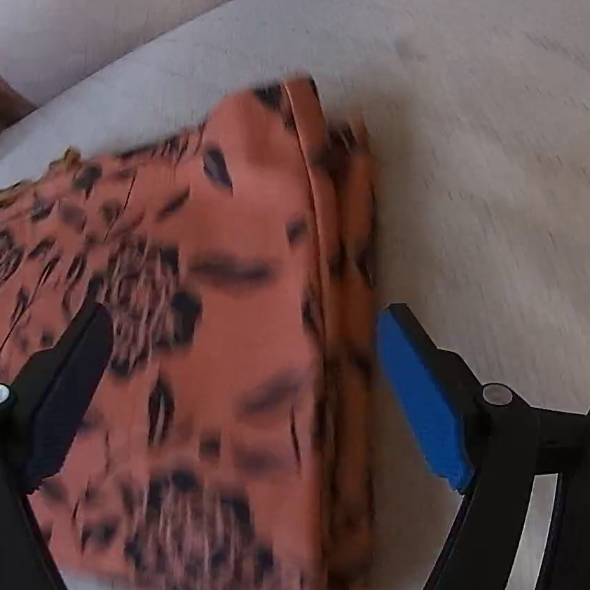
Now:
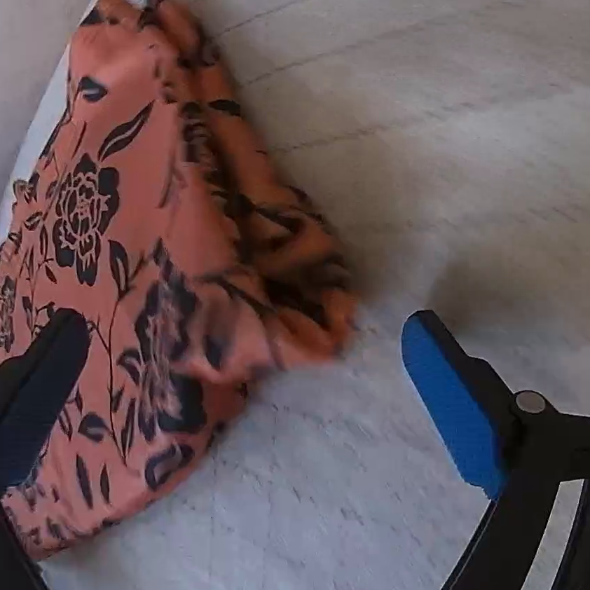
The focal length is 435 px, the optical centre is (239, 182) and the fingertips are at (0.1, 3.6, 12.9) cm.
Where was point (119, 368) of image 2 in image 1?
[114, 483]
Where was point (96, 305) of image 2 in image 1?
[115, 406]
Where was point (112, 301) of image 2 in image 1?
[137, 429]
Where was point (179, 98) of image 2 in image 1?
[323, 335]
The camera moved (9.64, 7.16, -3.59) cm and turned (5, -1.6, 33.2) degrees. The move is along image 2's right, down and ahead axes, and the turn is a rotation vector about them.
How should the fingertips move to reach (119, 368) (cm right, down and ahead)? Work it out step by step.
Same point in image 1: (114, 483)
Lens distortion: too large to triangulate
Depth: about 18.3 cm
Right of the camera: about -5.5 cm
Down from the camera: about 8.6 cm
From the fingertips = (right, down, depth) - fingertips = (-5.5, 8.6, 18.3) - (0.1, 3.6, 12.9) = (-5.6, 5.0, 5.4) cm
Between the fingers? no
